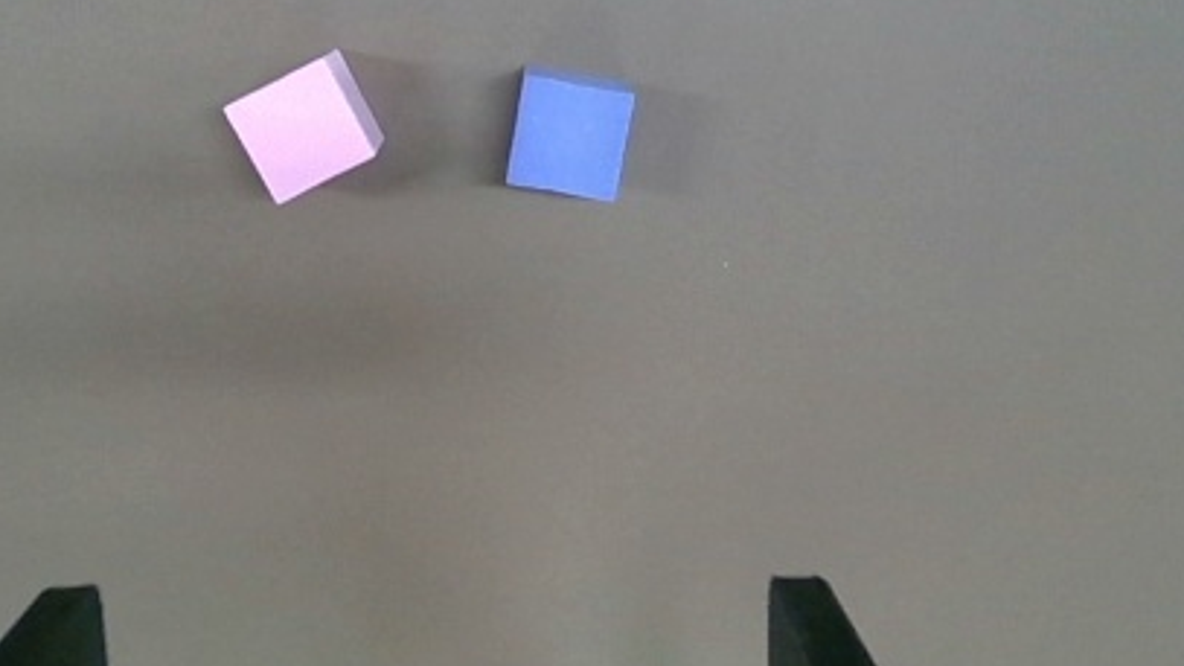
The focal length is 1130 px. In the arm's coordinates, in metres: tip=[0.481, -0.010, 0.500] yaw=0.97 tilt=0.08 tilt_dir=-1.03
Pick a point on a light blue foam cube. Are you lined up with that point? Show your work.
Light blue foam cube: pixel (574, 114)
Where the gripper would land: (509, 148)
Error right in the picture ≈ 0.035 m
Error up in the picture ≈ 0.017 m
Picture right, in the arm's axes = (cos(yaw), sin(yaw)) = (cos(0.97), sin(0.97)) = (0.565, 0.825)
Picture up, in the arm's axes = (-sin(yaw), cos(yaw)) = (-0.825, 0.565)
Move = error right · picture right + error up · picture up = 0.035 · (0.565, 0.825) + 0.017 · (-0.825, 0.565) = (0.006, 0.038) m
New position = tip + move = (0.481, -0.010) + (0.006, 0.038) = (0.487, 0.028) m
Length of the move = √(0.006² + 0.038²) = 0.038 m
Lined up (within 0.02 m)? 0.038 ≥ 0.02, so no
